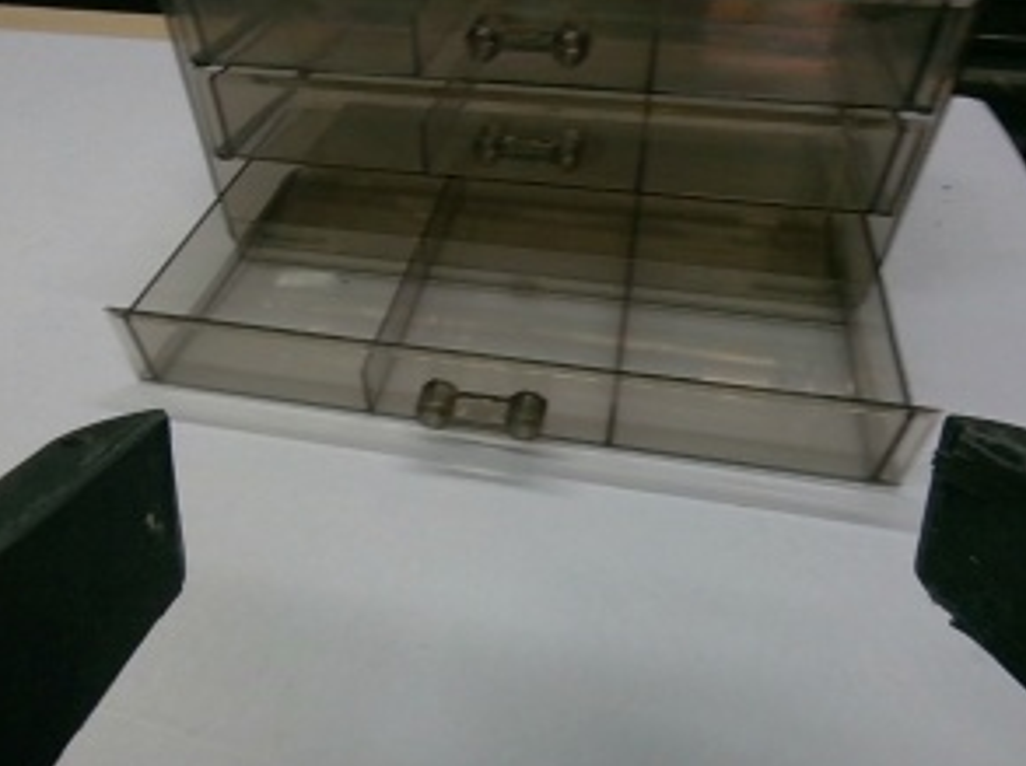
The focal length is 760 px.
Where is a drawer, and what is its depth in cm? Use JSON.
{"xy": [520, 309], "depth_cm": 26.6}
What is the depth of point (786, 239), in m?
0.291
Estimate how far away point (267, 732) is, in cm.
16.4
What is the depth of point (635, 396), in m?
0.203
